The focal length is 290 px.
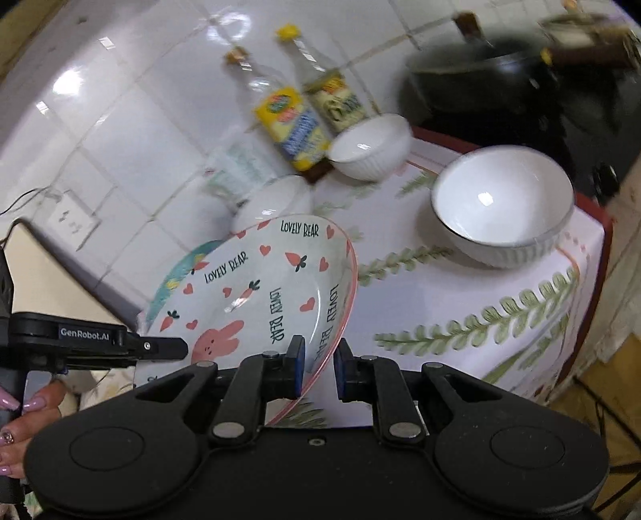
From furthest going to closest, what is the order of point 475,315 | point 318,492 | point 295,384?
point 475,315
point 295,384
point 318,492

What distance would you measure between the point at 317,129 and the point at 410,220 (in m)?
0.239

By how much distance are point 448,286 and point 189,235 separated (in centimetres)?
46.8

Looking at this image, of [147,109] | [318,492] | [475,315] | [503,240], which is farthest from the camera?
[147,109]

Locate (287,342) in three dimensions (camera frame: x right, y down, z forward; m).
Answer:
(-0.016, 0.039, 0.173)

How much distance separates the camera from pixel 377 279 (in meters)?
0.286

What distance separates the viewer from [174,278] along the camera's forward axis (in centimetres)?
51.8

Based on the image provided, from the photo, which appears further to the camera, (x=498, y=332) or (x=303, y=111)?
(x=303, y=111)

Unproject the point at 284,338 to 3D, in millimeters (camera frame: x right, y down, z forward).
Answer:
(-18, 37, 176)

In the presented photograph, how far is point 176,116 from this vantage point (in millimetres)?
403

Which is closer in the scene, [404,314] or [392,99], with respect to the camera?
[404,314]

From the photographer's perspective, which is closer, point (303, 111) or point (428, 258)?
point (428, 258)

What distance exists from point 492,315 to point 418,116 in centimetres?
49.5

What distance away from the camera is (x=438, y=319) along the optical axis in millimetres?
224

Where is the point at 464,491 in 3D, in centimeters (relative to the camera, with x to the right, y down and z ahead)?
(2.5, 3.7, 3.6)

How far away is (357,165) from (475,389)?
0.322 metres

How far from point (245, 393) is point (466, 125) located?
0.439 metres

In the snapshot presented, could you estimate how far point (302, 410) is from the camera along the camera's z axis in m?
0.240

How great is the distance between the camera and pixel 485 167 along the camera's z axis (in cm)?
22.6

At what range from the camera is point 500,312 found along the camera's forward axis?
0.195 m

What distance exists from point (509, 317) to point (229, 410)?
0.207 metres

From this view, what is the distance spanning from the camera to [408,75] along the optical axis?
472 mm

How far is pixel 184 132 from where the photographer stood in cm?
42.4
